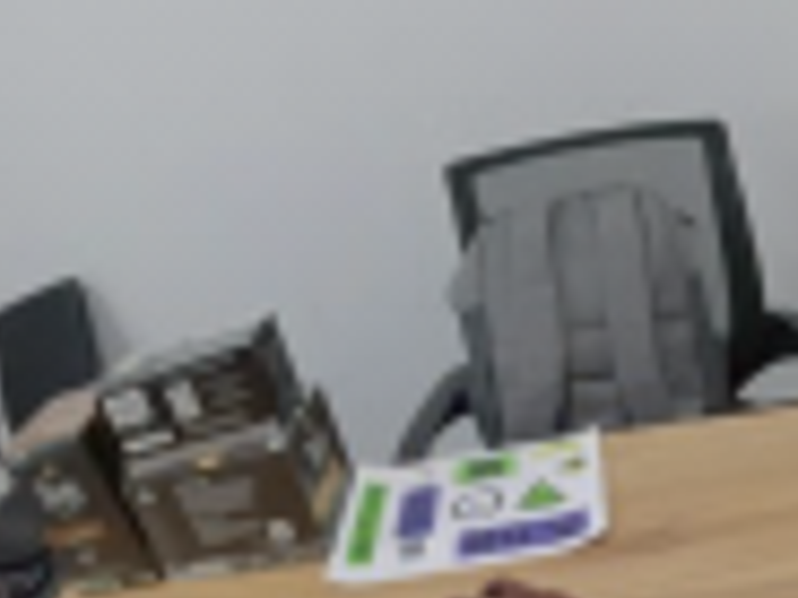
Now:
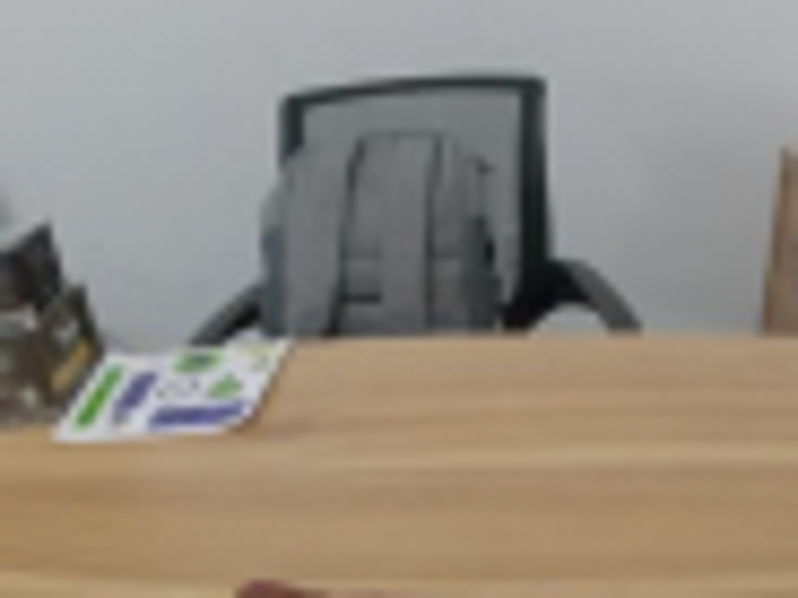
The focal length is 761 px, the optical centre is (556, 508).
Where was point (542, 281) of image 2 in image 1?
[759, 334]
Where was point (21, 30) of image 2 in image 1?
[103, 128]
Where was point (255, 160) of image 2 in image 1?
[394, 243]
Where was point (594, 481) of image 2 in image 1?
out of view
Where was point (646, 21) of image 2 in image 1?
[776, 52]
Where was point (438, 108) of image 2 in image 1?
[619, 163]
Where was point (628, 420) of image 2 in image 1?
out of view
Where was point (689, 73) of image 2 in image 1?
out of view
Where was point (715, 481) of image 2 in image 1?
out of view
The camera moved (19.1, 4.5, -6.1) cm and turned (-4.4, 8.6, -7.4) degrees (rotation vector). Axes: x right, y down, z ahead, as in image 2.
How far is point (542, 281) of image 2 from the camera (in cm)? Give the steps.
Match in image 1: (759, 334)
Lens distortion: too large to triangulate
Depth by eye ~ 113.4 cm
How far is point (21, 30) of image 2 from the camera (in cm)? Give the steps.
Match in image 1: (103, 128)
Lens distortion: too large to triangulate
Depth by eye ~ 115.1 cm
